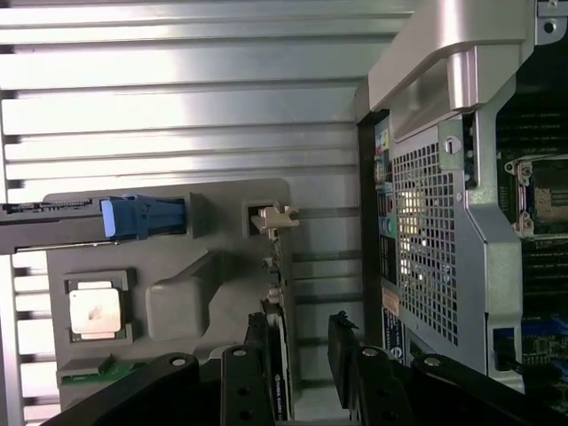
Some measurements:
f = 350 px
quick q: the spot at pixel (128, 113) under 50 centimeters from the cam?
Yes.
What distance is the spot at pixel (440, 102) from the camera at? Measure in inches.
7.2 inches.
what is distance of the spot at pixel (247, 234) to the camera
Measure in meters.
0.276 meters.
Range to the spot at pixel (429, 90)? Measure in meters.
0.209 meters.
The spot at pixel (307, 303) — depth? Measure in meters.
0.325 meters.
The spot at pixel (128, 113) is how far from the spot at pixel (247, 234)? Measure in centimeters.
16.0 centimeters.
